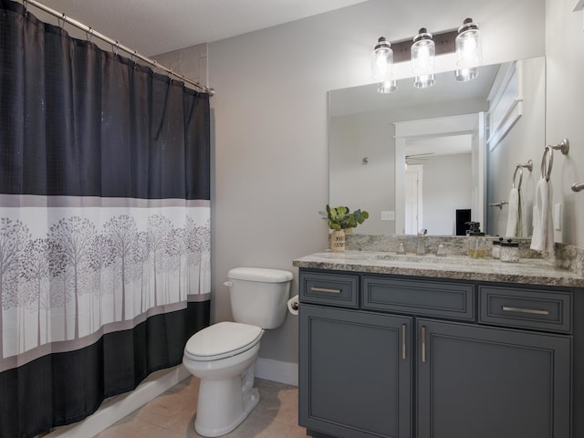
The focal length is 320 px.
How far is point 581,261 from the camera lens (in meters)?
1.19

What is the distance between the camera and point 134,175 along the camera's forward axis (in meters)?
1.88

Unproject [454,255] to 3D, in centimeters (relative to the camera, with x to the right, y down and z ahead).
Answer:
(94, 21, 183)

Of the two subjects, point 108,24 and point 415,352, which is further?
point 108,24

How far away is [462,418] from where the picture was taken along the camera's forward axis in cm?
132

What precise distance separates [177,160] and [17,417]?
1.54 meters

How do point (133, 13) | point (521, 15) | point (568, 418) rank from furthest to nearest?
point (133, 13), point (521, 15), point (568, 418)

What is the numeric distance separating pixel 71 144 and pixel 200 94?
3.48ft

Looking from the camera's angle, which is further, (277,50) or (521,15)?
(277,50)

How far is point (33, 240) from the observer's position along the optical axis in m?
1.40

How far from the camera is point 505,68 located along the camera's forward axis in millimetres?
1698

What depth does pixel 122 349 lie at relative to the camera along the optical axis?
1.78 metres

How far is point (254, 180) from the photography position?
233 centimetres

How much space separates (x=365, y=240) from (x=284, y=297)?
0.66 m

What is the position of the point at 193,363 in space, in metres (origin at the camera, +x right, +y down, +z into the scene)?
(-0.51, 0.74, 1.63)

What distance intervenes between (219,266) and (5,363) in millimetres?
1329

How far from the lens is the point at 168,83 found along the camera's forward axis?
6.91 feet

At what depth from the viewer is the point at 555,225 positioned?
148cm

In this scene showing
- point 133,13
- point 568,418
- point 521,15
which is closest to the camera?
point 568,418

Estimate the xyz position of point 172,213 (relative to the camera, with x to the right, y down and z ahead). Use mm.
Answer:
(-798, -34, 2125)

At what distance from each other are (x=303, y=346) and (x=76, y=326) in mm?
1123

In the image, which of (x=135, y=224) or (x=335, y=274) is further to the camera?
(x=135, y=224)

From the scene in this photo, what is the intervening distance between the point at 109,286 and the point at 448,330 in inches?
67.3
